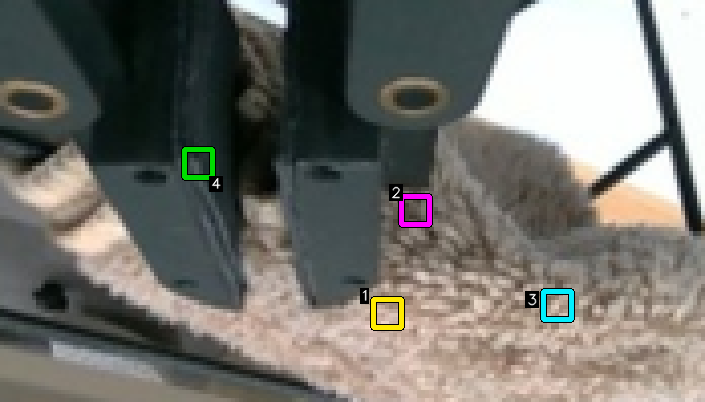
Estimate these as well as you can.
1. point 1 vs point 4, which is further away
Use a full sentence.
In terms of distance to the camera, between point 1 and point 4 the larger belongs to point 1.
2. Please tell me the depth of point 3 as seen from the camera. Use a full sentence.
In camera coordinates, point 3 has a depth of 139 millimetres.
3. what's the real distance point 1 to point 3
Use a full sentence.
Measured point to point, point 1 and point 3 are 30 millimetres apart.
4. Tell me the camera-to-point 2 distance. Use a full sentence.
Point 2 lies at roughly 127 millimetres from the camera.
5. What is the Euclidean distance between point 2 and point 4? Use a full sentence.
The distance of point 2 from point 4 is about 53 millimetres.
